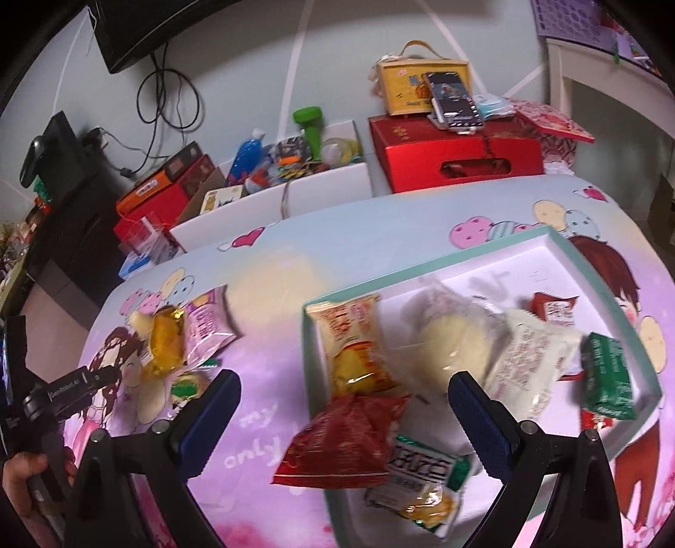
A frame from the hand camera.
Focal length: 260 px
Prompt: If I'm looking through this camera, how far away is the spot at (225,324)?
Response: 0.261 m

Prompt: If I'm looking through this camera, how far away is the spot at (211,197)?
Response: 0.516 m

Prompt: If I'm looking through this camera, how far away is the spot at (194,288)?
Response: 0.349 m

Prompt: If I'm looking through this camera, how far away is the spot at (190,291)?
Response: 0.346 m

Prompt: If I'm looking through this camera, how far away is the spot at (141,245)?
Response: 0.505 m

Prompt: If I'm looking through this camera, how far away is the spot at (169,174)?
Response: 0.472 m

